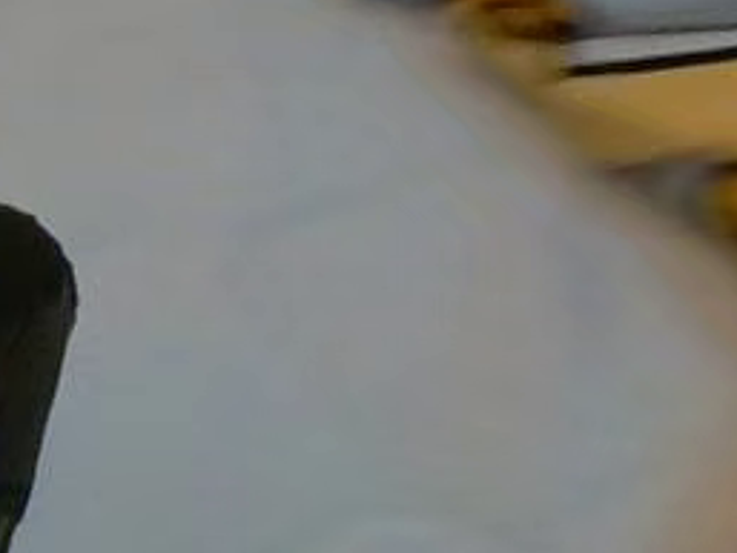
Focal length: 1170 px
Measured from the camera, point (563, 55) is 13.2 in away.
Seen from the camera, point (695, 15) lies at a depth of 12.7 in.
The distance from point (202, 47) to point (552, 130) is 5.1 in.
